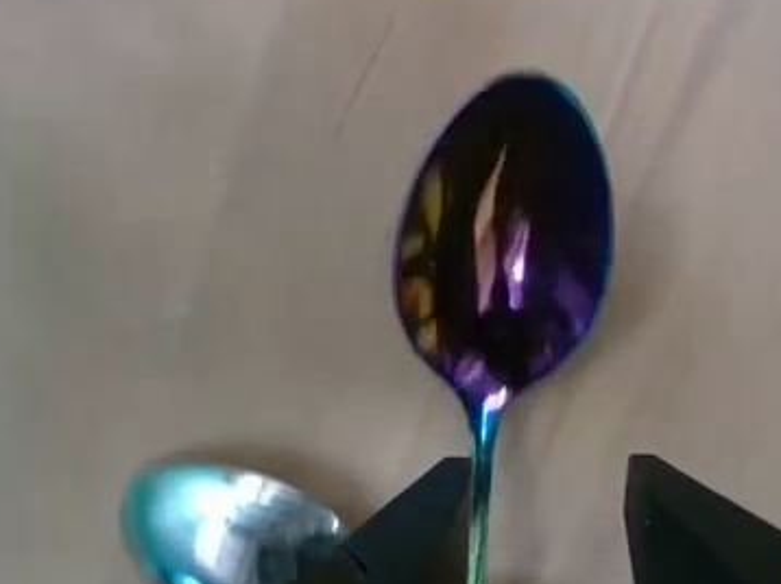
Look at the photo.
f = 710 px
Looking at the frame, which way is the silver spoon at 227,541 from the iridescent purple spoon at 505,229, up or down? down
Tell me: right or left, which direction moves the gripper away from the silver spoon at 227,541? right
Is the iridescent purple spoon at 505,229 to the right of the silver spoon at 227,541 or to the left of it, in the image? right
